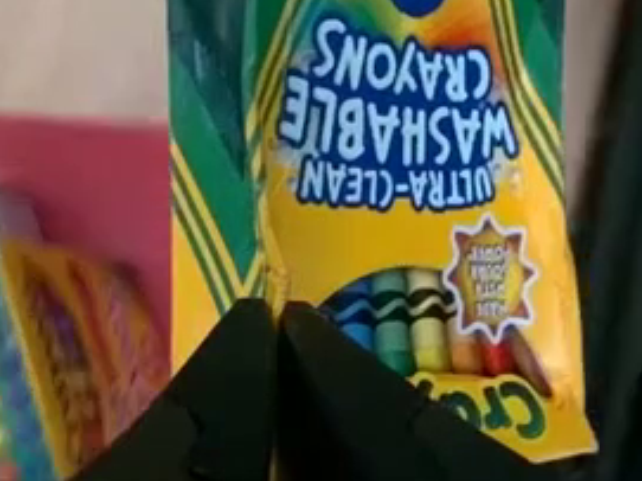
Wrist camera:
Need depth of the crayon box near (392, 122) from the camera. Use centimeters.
12.2 centimeters.
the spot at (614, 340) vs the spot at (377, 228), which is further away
The spot at (614, 340).
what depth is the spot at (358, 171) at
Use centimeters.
11.9 centimeters.
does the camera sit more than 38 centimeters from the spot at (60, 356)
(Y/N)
N.
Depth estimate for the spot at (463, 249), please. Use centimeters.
12.9 centimeters.
